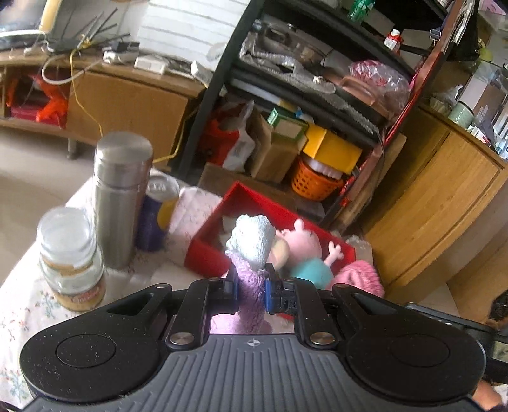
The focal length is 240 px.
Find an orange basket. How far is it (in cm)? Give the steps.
Position in the image: (311, 185)
Opposite edges: (294, 173), (331, 193)
Size in pixels = √((331 - 294)² + (193 - 173)²) = 42 px
Physical size ≈ 17.2 cm
Depth = focal length · physical size / size in pixels = 240 · 17.2 / 42 = 98.3 cm
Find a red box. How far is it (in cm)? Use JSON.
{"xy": [203, 259], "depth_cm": 33.2}
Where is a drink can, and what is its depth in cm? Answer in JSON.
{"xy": [163, 189], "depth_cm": 29.1}
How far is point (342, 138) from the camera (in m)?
0.76
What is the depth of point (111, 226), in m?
0.24
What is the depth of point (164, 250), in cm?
35.6
